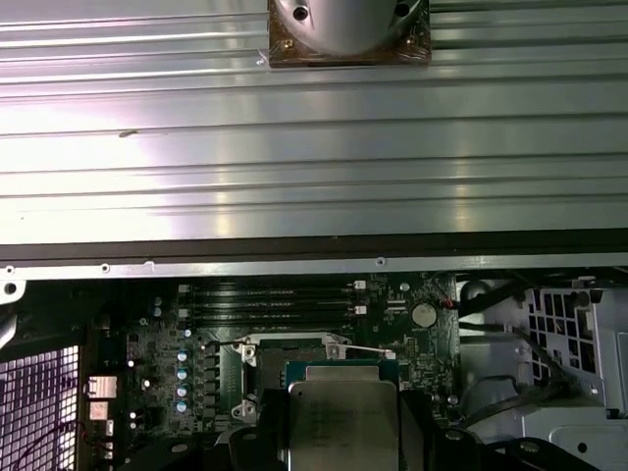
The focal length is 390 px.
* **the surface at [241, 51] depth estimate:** 39.6 cm
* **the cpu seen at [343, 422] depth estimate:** 14.8 cm
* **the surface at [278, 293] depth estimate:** 33.6 cm
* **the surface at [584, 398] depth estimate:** 25.2 cm
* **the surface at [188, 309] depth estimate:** 32.4 cm
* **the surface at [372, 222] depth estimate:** 37.4 cm
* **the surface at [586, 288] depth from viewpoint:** 25.9 cm
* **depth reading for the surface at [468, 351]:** 34.1 cm
